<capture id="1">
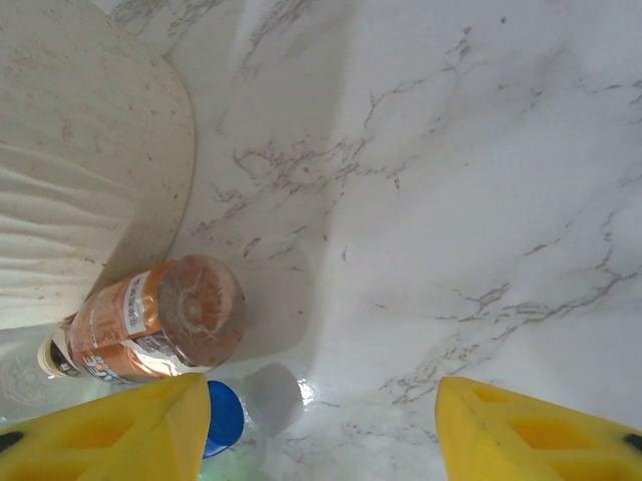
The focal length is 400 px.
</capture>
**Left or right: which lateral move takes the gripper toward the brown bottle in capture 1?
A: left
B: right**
A

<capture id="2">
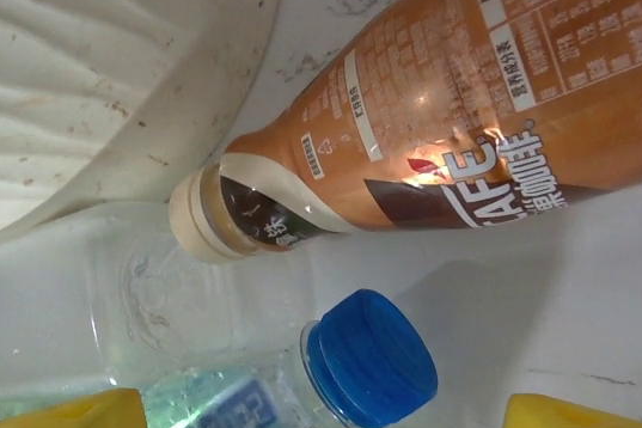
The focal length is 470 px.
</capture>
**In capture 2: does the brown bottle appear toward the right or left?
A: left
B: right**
B

